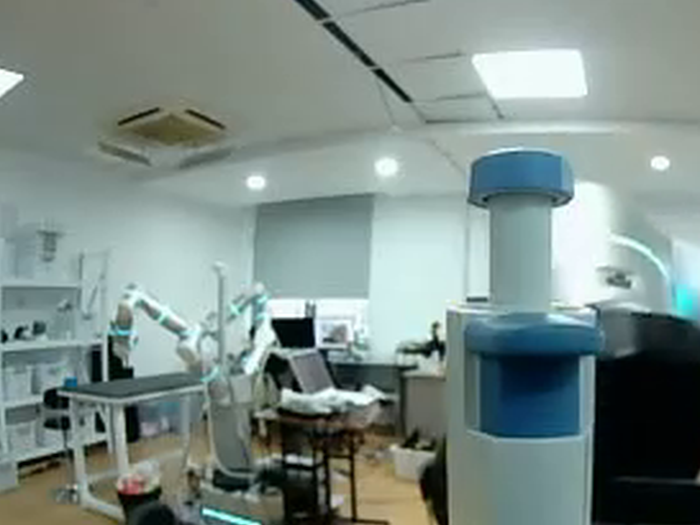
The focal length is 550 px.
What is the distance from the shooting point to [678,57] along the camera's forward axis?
2423 mm

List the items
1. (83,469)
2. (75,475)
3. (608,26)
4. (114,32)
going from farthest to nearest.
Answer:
(75,475) → (83,469) → (114,32) → (608,26)

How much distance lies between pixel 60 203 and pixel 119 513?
9.287 feet

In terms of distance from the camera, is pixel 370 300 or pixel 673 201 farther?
pixel 370 300

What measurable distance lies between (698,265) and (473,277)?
17.080ft

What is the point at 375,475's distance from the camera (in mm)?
3801

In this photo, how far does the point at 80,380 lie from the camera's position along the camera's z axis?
15.124 ft

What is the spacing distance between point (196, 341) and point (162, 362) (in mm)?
2895

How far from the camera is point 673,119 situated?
3.21 meters

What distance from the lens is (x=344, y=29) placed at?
268.1cm

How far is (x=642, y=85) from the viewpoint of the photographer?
2.85 meters

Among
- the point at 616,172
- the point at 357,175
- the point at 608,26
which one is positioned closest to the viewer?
the point at 608,26

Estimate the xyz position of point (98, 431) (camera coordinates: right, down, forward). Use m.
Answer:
(-2.368, 1.349, 4.422)

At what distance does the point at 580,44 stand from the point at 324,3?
1326mm

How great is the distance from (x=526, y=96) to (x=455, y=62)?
0.56 metres

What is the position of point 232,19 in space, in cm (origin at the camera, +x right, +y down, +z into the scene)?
(-66.8, -123.6, 255.1)

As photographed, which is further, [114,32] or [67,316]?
[67,316]

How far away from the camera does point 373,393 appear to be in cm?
271.4

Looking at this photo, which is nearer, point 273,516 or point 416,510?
point 273,516

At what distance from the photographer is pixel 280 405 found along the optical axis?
2329 mm

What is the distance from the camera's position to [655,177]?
429.9cm

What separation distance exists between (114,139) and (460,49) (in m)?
2.89

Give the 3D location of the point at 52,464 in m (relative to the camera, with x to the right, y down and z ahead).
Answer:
(-2.619, 1.464, 3.877)
